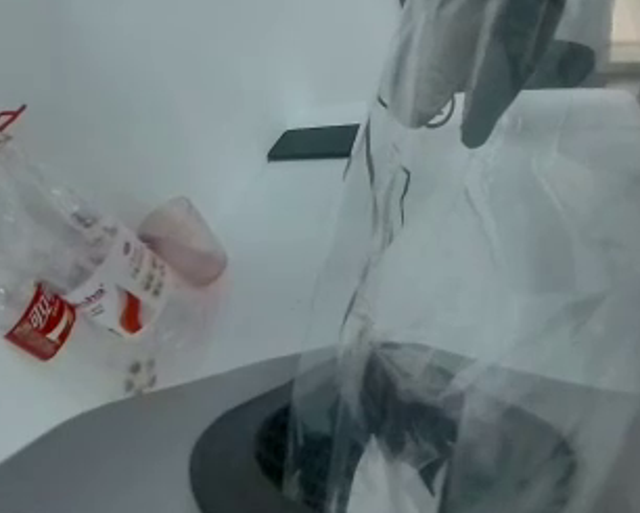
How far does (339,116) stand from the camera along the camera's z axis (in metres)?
0.55

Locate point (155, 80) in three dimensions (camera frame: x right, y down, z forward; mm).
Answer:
(-209, -204, 334)

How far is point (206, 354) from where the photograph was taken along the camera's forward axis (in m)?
0.36

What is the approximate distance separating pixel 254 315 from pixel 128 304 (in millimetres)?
131

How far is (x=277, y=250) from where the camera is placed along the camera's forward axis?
408 millimetres

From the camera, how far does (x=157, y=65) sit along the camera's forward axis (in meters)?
0.33

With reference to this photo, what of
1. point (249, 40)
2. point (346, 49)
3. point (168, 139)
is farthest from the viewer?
point (346, 49)

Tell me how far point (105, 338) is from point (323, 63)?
2.141ft

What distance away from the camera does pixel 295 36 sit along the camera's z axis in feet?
1.75

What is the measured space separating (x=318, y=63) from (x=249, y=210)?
1.283ft

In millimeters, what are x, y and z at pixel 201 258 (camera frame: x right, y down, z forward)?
(-147, 5, 396)

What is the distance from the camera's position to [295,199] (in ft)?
1.49

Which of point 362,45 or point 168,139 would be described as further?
point 362,45

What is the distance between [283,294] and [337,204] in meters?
0.14

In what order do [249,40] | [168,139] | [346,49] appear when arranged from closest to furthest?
[168,139] → [249,40] → [346,49]

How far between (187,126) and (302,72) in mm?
307

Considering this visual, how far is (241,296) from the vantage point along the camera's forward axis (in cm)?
38.7

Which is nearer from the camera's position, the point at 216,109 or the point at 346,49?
the point at 216,109

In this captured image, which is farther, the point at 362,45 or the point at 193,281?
the point at 362,45

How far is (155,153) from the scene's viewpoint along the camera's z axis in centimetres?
36.1

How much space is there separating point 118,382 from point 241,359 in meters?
0.15

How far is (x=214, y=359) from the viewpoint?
0.35m

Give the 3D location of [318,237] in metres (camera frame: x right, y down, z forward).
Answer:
(-0.002, -0.023, 0.394)
